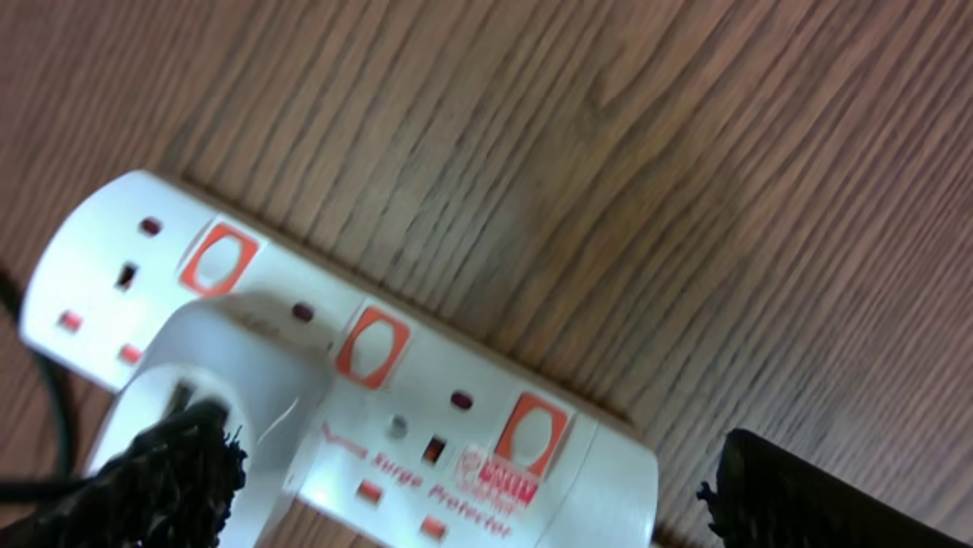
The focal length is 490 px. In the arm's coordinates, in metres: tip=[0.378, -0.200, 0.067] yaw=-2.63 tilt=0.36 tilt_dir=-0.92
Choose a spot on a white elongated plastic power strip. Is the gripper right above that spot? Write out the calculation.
White elongated plastic power strip: at (467, 458)
Spot straight below the gripper: (492, 375)
Gap right in the image ≈ -0.007 m
Gap up in the image ≈ -0.024 m
Image right, in the arm's axes = (cos(yaw), sin(yaw)) = (cos(-2.63), sin(-2.63)) = (-0.872, -0.490)
Image up, in the arm's axes = (-sin(yaw), cos(yaw)) = (0.490, -0.872)
Move = gap right * image right + gap up * image up = -0.007 * (-0.872, -0.490) + (-0.024) * (0.490, -0.872) = (-0.006, 0.024) m
New position = tip + move = (0.378, -0.200) + (-0.006, 0.024) = (0.372, -0.176) m
Distance to move = sqrt((-0.006)^2 + 0.024^2) = 0.025 m
Lined up (within 0.02 m)? 0.025 >= 0.02, so no
